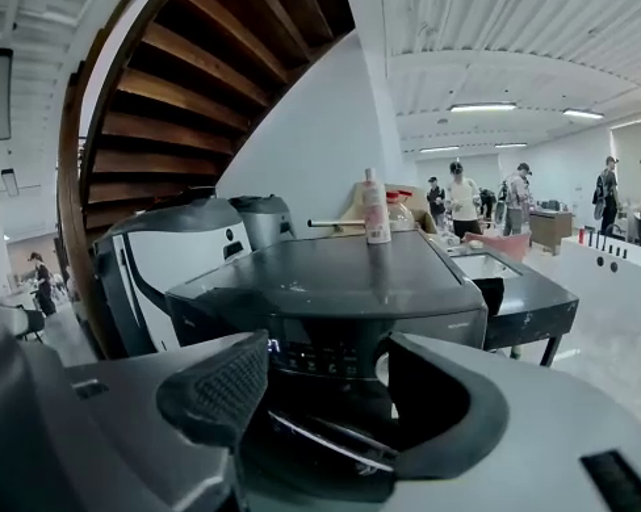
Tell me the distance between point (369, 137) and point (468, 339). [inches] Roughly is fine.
65 inches
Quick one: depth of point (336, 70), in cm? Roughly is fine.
128 centimetres
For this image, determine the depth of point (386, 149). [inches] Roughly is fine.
59 inches
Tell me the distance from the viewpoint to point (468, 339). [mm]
197 millimetres
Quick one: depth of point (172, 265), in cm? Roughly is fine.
59 centimetres
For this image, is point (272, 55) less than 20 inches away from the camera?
no
